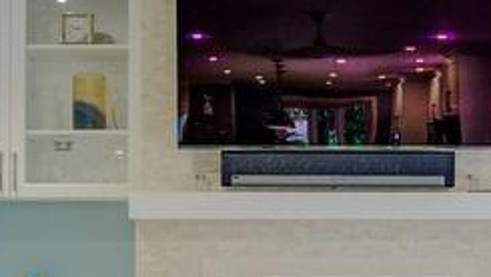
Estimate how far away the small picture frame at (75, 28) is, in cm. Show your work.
Edge pixels: (61, 28), (94, 28)
True span: about 14.6 cm
Apparent span = 94 - 61 = 33 px
Focal length: about 830 px
Depth = focal length * true span / apparent span = 830 * 14.6 / 33 = 367.2 cm
